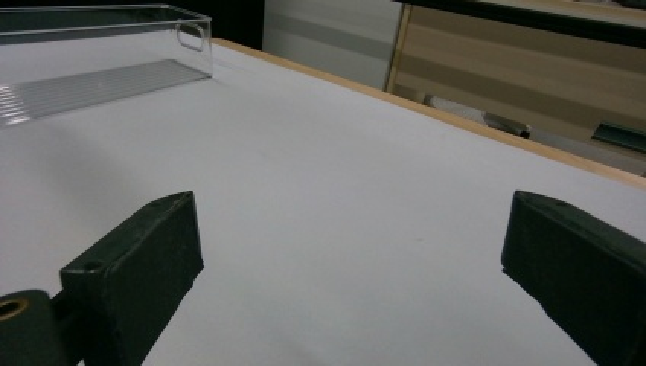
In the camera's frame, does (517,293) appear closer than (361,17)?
Yes

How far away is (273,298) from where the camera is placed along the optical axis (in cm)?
17.9

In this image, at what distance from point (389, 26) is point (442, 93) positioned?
14.53 inches

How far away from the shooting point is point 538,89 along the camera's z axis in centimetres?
122.8

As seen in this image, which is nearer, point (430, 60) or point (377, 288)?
point (377, 288)

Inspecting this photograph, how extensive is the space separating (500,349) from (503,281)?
5.0 cm

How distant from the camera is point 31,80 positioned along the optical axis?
29.8cm

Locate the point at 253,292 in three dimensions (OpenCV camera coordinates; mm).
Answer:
(-38, 60, 181)

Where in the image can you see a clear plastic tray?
(99, 52)

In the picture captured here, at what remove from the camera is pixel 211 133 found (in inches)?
12.67

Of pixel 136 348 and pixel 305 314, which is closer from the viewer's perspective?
pixel 136 348

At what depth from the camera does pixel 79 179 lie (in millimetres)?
245

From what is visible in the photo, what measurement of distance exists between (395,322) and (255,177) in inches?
6.06

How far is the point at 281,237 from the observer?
21.8 cm

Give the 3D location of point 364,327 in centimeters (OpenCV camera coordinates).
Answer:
(2.2, 7.4, 17.0)

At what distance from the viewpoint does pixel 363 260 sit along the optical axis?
8.20 inches

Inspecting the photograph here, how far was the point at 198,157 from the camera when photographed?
285 millimetres

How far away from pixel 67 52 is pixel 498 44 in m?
1.354
